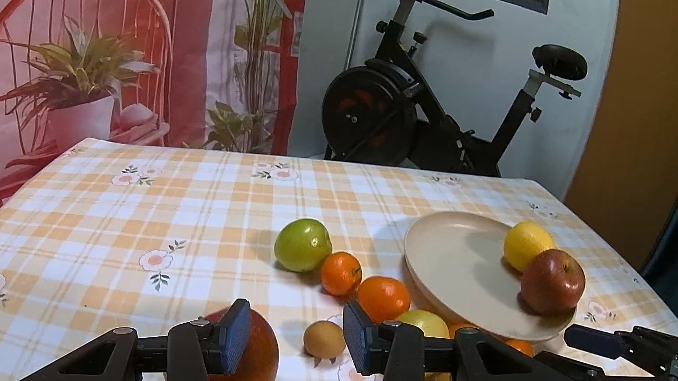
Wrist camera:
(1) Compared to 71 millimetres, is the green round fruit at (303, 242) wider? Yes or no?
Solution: No.
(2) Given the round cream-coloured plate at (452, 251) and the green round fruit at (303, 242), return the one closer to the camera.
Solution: The green round fruit.
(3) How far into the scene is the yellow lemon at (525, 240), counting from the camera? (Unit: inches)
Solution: 11.9 inches.
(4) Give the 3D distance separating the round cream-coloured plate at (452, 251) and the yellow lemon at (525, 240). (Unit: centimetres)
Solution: 8.2 centimetres.
